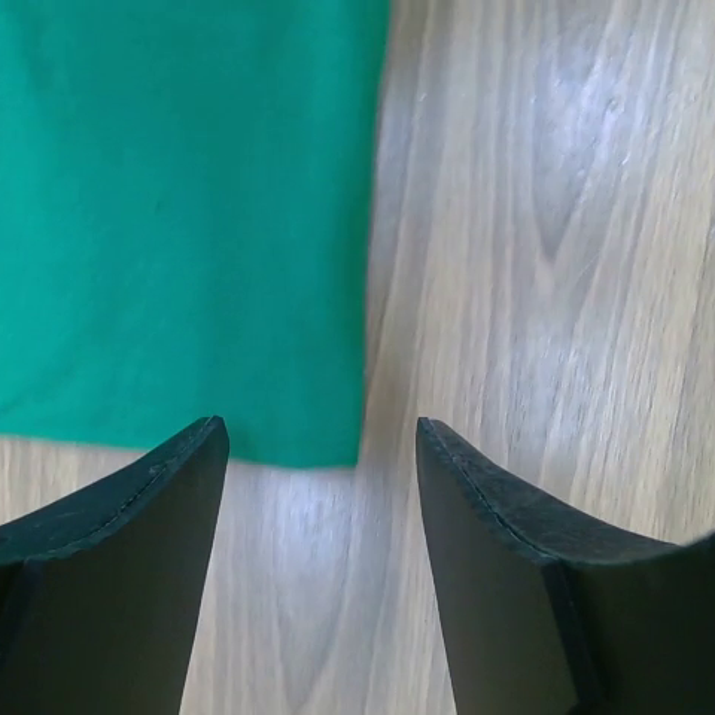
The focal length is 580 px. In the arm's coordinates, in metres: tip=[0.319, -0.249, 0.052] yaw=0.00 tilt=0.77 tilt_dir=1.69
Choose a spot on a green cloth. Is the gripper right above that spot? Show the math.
Green cloth: pixel (118, 189)
Going straight down, the gripper lands at: (336, 403)
Offset right in the picture: about -0.064 m
Offset up in the picture: about 0.066 m
Picture right, in the arm's axes = (cos(yaw), sin(yaw)) = (cos(0.00), sin(0.00)) = (1.000, 0.000)
Picture up, in the arm's axes = (-sin(yaw), cos(yaw)) = (0.000, 1.000)
Move = offset right * picture right + offset up * picture up = -0.064 * (1.000, 0.000) + 0.066 * (0.000, 1.000) = (-0.064, 0.066) m
New position = tip + move = (0.319, -0.249) + (-0.064, 0.066) = (0.255, -0.183) m
Length of the move = sqrt((-0.064)^2 + 0.066^2) = 0.092 m
Lined up (within 0.02 m)? 0.092 >= 0.02, so no
